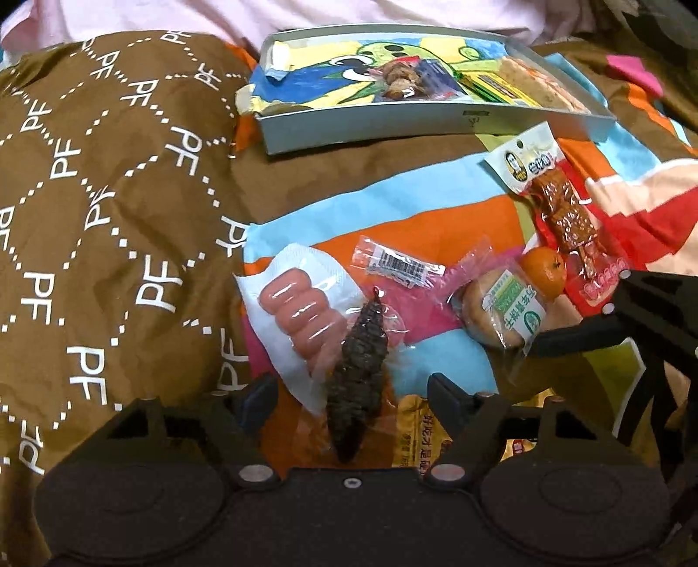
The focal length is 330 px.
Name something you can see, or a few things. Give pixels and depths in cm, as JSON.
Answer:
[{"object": "brown blanket", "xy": [109, 227], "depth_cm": 14.7}, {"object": "dark snack pack", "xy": [359, 373], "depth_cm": 15.0}, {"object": "gray box", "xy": [419, 87], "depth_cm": 24.1}]

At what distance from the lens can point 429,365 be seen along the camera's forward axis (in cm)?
17.5

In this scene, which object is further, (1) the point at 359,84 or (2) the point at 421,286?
(1) the point at 359,84

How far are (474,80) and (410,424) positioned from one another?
1.070 feet

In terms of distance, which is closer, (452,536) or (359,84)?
(452,536)

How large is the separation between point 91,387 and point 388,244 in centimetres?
19.3

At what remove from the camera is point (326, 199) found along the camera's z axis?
23.1 cm

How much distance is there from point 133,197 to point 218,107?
116 millimetres

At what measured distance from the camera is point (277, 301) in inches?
6.84

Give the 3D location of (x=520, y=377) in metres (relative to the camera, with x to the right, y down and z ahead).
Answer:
(0.100, 0.045, 0.172)

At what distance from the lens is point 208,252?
0.653 feet

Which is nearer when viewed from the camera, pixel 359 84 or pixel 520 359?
pixel 520 359

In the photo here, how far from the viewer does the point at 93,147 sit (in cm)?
15.6

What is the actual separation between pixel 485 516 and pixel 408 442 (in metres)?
0.115

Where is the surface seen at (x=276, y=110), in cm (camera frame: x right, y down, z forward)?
(-5.4, -13.5, 19.9)

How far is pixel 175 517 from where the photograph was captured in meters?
0.039

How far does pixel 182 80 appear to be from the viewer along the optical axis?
187mm

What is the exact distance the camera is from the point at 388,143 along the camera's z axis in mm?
237
